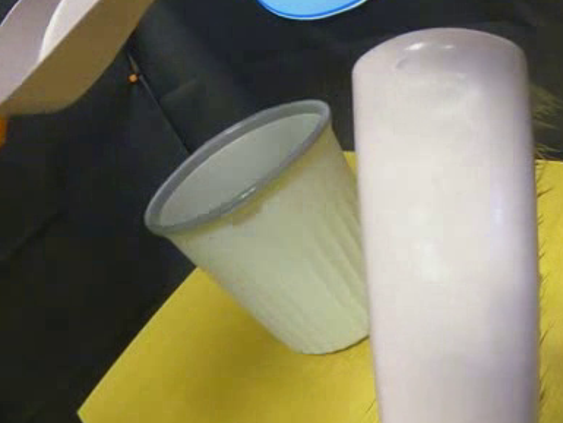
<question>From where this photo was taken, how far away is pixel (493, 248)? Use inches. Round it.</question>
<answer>Approx. 3 inches.</answer>
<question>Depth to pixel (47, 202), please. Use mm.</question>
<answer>Approx. 832 millimeters.</answer>
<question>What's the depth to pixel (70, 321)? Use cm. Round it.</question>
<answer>Approx. 88 centimeters.</answer>
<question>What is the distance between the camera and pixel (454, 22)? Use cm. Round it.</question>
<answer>Approx. 52 centimeters.</answer>
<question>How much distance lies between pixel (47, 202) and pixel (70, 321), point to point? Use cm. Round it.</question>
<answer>Approx. 27 centimeters.</answer>
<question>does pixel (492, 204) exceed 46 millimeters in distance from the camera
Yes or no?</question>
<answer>Yes.</answer>
